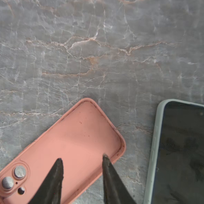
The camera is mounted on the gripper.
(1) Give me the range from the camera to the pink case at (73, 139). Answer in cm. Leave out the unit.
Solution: 13.7
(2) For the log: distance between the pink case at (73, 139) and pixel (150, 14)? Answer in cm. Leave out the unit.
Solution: 18.1
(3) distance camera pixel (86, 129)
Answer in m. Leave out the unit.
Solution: 0.140
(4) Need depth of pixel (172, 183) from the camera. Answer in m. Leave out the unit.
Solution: 0.144
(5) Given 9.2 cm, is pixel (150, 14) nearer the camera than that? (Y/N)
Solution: N
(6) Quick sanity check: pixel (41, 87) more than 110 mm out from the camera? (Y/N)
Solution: Y
